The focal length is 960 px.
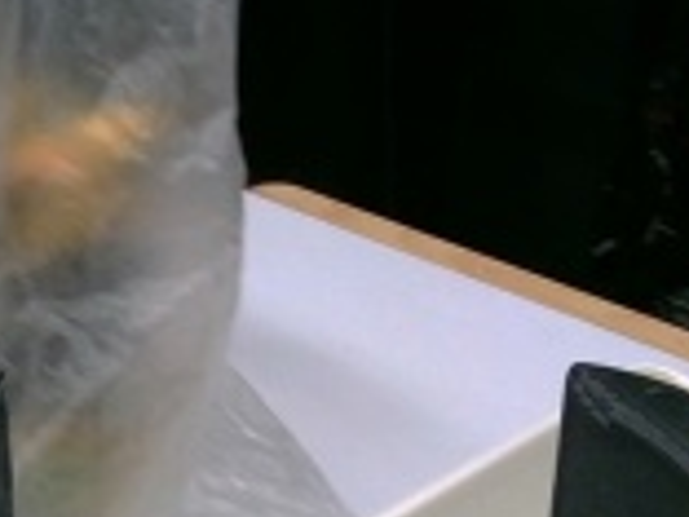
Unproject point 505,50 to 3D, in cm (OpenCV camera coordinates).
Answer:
(25.1, -32.9, 164.6)

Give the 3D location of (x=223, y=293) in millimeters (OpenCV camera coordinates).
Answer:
(-33, 10, 258)

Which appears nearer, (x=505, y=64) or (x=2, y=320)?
(x=2, y=320)

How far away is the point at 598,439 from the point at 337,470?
34.1cm

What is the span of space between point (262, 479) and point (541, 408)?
0.159 m

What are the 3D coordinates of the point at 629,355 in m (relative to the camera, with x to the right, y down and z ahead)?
(0.148, 0.053, 0.531)

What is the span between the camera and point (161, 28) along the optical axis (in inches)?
9.43

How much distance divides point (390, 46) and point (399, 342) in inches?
44.80

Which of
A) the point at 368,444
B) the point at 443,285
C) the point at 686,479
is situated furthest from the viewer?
the point at 443,285

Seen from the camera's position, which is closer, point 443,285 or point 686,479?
point 686,479

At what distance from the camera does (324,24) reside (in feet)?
5.182

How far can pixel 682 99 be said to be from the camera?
200.8 cm

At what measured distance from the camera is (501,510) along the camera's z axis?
0.307 metres

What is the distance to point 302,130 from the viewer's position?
5.436ft

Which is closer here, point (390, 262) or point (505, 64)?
point (390, 262)

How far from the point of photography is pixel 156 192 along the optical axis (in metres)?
0.239

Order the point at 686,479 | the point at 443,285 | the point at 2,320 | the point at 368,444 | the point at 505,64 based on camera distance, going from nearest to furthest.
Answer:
the point at 686,479, the point at 2,320, the point at 368,444, the point at 443,285, the point at 505,64

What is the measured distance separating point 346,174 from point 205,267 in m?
1.453

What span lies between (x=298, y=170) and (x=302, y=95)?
13.1 cm

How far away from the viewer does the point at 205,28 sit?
24.9 centimetres

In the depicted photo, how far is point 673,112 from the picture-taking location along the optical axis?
1988mm

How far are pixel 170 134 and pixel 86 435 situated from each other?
78mm

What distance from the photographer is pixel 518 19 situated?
1.623 metres
